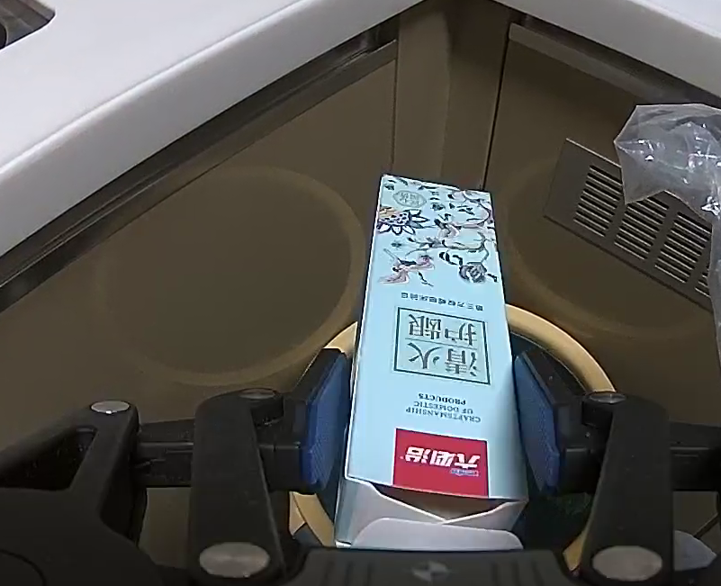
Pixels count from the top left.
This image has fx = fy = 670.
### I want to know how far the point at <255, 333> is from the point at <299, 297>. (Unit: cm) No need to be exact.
approximately 5 cm

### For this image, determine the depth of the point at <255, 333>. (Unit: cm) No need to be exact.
approximately 49 cm

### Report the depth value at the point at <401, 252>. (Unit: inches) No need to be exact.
approximately 7 in

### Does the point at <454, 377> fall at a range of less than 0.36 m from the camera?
yes

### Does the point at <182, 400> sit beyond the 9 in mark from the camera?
yes

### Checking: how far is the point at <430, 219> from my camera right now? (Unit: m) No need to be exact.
approximately 0.20 m

